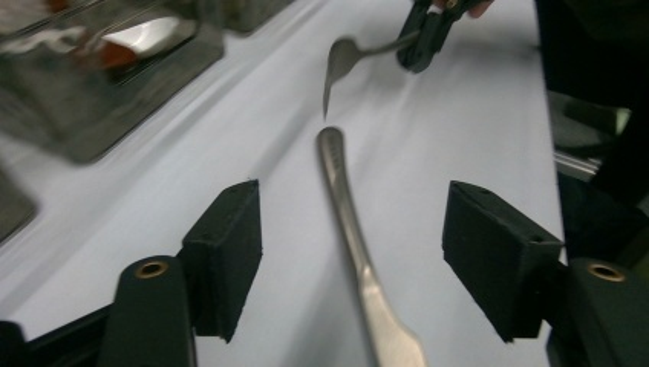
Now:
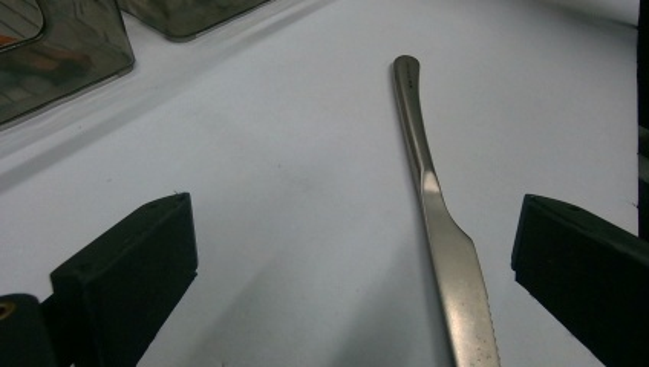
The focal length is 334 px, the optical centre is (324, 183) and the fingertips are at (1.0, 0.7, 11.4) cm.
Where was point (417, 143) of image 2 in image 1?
[351, 237]
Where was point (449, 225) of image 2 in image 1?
[390, 326]
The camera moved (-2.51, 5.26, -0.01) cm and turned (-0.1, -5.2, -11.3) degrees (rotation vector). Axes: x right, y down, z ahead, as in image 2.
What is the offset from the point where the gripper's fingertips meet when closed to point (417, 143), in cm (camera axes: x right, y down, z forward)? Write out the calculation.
Match in image 1: (351, 237)
Lens distortion: small
With the camera's turn undone = (351, 237) rotated by (0.1, 5.2, 11.3) degrees = (370, 244)
Disparity in y = 244 - 143 = 101 px
Pixels from centre = 244 - 183 = 61 px
Depth = (focal length * move down - pixels from centre * move ahead) / disparity = (334 * 5.26 - 61 * (-0.01)) / 101 = (1756.84 - (-0.61)) / 101 = 1757.45 / 101 = 17.4 cm
Right of the camera = (x - centre x) * depth / focal length = (417 - 324) * 17.4 / 334 = 4.8 cm
Down from the camera = (y - centre y) * depth / focal length = (143 - 183) * 17.4 / 334 = -2.1 cm
Offset = (right, down, depth) - fingertips = (4.8, -2.1, 17.4) - (1.0, 0.7, 11.4) = (3.8, -2.8, 6.0) cm
Would closing now pinch that exact spot? no
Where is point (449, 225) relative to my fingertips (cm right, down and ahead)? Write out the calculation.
Match in image 1: (390, 326)
Lens distortion: small
With the camera's turn undone = (390, 326) rotated by (0.1, 5.2, 11.3) degrees = (392, 341)
Disparity in y = 341 - 225 = 116 px
Pixels from centre = 341 - 183 = 158 px
Depth = (focal length * move down - pixels from centre * move ahead) / disparity = (334 * 5.26 - 158 * (-0.01)) / 116 = (1756.84 - (-1.58)) / 116 = 1758.42 / 116 = 15.2 cm
Right of the camera = (x - centre x) * depth / focal length = (449 - 324) * 15.2 / 334 = 5.7 cm
Down from the camera = (y - centre y) * depth / focal length = (225 - 183) * 15.2 / 334 = 1.9 cm
Offset = (right, down, depth) - fingertips = (5.7, 1.9, 15.2) - (1.0, 0.7, 11.4) = (4.7, 1.2, 3.8) cm
Would closing now pinch that exact spot? no
